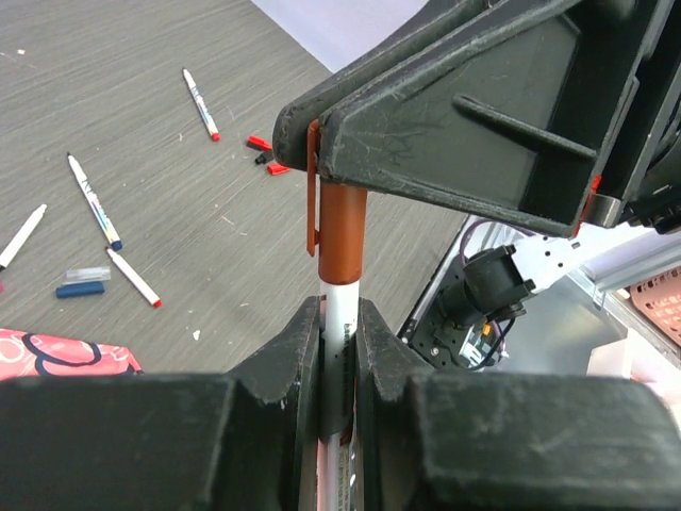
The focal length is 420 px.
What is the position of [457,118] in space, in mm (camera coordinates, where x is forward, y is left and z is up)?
(96, -27, 32)

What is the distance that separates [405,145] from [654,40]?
3.14 inches

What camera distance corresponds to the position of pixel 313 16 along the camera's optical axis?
755 millimetres

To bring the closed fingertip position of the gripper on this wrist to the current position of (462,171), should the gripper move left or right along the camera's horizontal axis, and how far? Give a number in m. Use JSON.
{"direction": "right", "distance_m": 0.032}

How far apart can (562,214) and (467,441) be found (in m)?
0.106

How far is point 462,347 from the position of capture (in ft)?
1.952

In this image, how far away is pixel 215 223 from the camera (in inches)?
20.58

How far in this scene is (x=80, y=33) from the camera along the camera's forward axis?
1.848ft

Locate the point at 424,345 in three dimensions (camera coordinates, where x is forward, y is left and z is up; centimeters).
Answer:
(56.5, -11.2, -12.0)

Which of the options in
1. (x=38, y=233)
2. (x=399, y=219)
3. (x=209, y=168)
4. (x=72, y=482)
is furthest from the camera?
(x=399, y=219)

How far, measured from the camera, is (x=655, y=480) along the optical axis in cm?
3.0

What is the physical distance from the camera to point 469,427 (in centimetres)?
3.2

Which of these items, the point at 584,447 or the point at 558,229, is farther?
the point at 558,229

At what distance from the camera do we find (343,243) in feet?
0.329

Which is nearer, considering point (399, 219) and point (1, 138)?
point (1, 138)

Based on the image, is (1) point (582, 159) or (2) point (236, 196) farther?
(2) point (236, 196)

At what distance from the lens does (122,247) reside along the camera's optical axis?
0.460m

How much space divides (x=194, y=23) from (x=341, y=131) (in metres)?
0.720

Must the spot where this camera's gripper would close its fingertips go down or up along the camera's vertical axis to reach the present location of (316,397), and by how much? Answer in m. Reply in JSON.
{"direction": "down", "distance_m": 0.022}

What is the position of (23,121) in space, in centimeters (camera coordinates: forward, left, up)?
(47.6, 36.6, 15.6)

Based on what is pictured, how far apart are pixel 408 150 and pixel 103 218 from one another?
46.3 cm

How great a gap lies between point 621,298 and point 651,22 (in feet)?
2.885

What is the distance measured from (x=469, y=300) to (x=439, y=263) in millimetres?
117

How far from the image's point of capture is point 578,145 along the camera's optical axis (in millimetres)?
113

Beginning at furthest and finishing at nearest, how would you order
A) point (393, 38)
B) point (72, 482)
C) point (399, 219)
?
1. point (399, 219)
2. point (393, 38)
3. point (72, 482)

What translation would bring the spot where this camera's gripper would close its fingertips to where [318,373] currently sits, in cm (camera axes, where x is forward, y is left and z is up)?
(-3.4, 0.4, -1.5)

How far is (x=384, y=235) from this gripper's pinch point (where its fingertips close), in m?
0.493
